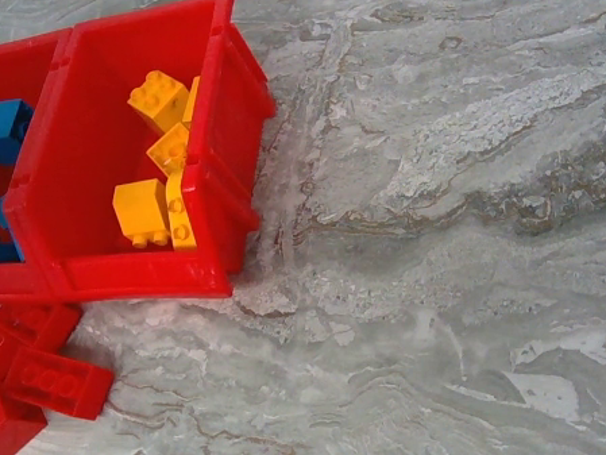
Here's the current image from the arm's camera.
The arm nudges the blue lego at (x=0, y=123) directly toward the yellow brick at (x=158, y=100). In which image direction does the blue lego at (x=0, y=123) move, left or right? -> Right
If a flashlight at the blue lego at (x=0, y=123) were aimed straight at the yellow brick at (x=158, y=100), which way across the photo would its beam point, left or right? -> Right
